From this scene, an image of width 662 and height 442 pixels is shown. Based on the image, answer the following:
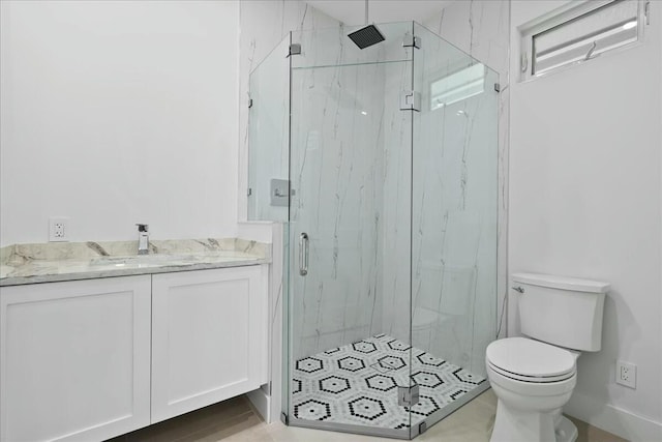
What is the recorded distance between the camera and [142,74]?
1.88 meters

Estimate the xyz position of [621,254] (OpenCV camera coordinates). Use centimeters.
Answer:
(145, 17, 167)

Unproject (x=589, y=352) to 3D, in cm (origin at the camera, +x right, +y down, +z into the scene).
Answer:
(136, 69, 176)

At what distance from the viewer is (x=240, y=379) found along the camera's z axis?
170 centimetres

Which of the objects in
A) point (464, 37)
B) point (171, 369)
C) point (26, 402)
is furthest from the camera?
point (464, 37)

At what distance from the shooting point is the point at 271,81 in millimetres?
2062

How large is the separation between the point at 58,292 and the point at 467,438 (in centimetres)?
190

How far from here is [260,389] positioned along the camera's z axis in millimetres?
1848

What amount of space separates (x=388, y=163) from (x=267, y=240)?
865mm

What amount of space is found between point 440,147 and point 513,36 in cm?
91

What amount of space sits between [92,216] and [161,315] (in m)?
0.71

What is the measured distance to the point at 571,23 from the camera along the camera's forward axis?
194 centimetres

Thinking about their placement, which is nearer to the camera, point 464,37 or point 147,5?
point 147,5

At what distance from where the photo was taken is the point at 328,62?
1.94 metres

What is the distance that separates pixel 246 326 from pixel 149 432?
27.3 inches

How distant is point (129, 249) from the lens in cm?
183

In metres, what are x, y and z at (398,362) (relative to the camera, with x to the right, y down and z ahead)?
(0.40, 0.84, 1.99)

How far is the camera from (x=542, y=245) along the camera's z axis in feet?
6.48

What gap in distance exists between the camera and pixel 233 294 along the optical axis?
169cm

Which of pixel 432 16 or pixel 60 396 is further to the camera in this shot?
pixel 432 16

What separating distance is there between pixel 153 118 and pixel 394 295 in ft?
5.86

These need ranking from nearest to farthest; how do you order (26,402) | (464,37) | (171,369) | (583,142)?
(26,402) < (171,369) < (583,142) < (464,37)

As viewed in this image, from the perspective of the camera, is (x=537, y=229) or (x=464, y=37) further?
(x=464, y=37)
